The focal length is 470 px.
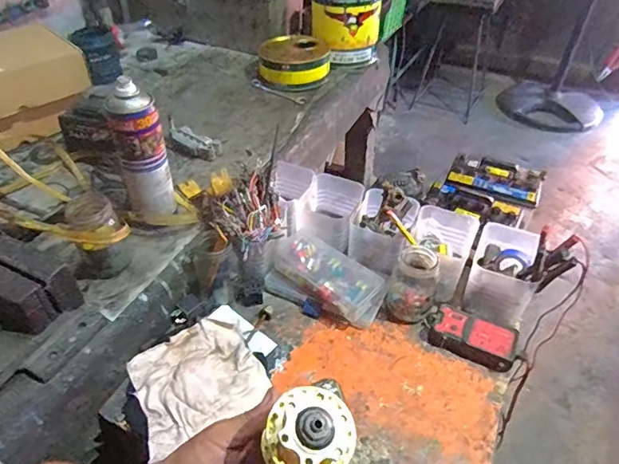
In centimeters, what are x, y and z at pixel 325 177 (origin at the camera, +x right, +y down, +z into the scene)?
(2.7, -9.2, 79.3)

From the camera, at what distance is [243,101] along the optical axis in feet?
3.344

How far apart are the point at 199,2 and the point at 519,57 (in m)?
1.791

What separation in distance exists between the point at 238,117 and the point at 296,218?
1.124ft

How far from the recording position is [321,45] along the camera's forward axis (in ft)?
3.620

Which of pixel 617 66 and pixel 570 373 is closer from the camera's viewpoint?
pixel 570 373

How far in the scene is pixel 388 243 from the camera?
2.262 feet

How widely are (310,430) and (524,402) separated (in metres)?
0.967

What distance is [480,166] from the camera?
4.707 ft

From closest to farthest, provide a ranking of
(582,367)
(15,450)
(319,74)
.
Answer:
(15,450), (319,74), (582,367)

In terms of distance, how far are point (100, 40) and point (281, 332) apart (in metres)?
0.827

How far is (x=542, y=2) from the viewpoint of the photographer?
2137 millimetres

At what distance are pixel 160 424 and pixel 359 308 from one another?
29.1 cm

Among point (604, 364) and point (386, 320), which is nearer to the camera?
point (386, 320)

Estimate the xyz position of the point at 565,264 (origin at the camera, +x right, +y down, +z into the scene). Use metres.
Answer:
(0.317, 0.040, 0.602)

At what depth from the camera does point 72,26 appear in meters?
1.123

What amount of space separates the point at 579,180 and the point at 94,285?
5.712 ft

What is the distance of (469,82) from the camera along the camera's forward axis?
2096 millimetres

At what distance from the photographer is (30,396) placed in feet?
1.631

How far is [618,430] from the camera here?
1.060 metres

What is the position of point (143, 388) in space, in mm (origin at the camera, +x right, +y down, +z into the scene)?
(-210, 198, 583)

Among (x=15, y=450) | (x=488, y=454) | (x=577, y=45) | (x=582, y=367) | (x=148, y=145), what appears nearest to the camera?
(x=15, y=450)

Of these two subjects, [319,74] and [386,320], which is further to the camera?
[319,74]
